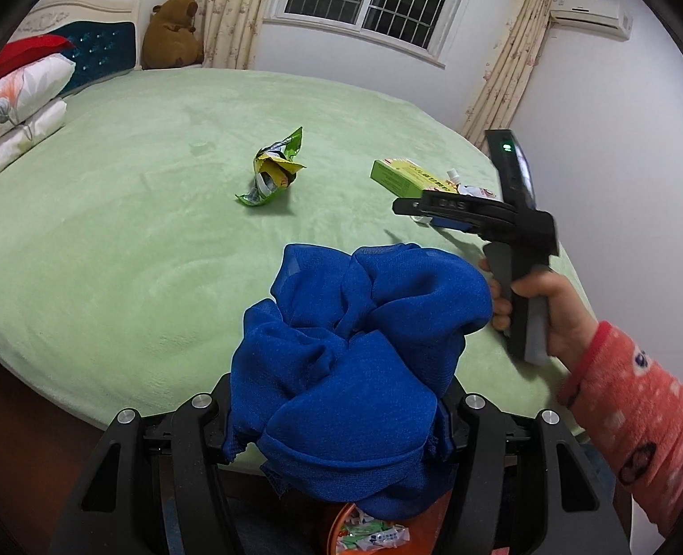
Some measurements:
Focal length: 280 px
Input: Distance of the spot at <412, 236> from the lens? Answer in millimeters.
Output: 311
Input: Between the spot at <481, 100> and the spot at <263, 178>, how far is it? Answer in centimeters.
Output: 247
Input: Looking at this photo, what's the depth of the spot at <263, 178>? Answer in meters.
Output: 0.25
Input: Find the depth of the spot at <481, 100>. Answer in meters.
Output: 1.79
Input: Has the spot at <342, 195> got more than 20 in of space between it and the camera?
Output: no
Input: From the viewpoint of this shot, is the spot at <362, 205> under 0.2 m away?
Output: no
